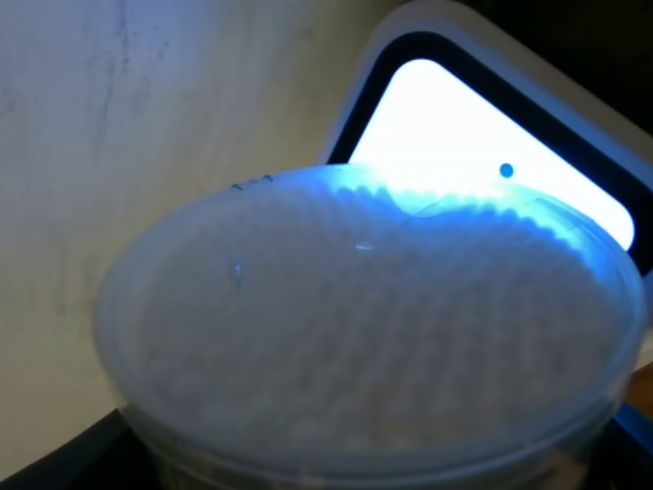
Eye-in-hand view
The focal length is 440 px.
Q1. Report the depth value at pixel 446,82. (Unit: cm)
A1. 11.2 cm.

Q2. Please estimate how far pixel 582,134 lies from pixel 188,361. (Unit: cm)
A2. 10.4 cm.

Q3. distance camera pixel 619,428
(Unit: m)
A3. 0.063 m.

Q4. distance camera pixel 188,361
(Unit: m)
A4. 0.101 m.

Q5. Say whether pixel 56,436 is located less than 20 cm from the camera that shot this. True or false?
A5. False.

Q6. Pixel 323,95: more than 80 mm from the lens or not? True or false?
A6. True.

